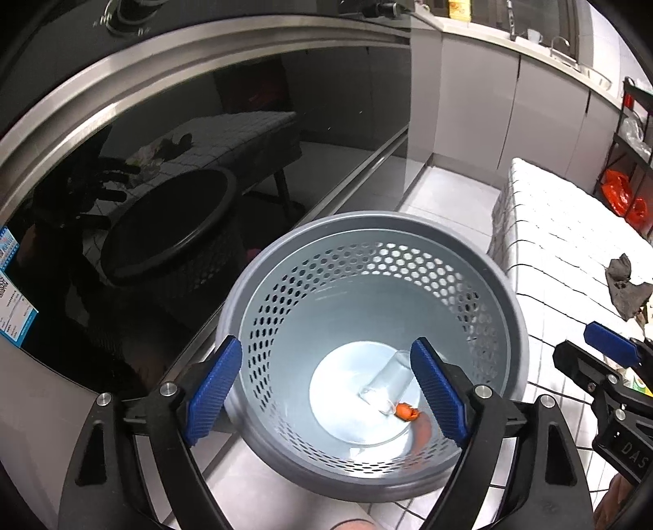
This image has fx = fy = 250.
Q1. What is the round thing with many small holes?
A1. It is a plastic basket or bin with perforated sides.

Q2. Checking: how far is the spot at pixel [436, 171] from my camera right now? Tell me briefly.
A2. That's 113.8 cm.

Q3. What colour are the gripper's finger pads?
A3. Dark blue.

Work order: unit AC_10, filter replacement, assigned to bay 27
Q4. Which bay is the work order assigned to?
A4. The work order is assigned to bay 27.

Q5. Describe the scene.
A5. A gripper with blue pads is held over a perforated bin that has a few small items at the bottom. A glossy black appliance front is on the left, and a table with a white grid-patterned cover is on the right. Cabinets and a counter with a sink are in the background.

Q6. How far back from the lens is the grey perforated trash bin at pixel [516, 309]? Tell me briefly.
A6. That's 17.1 cm.

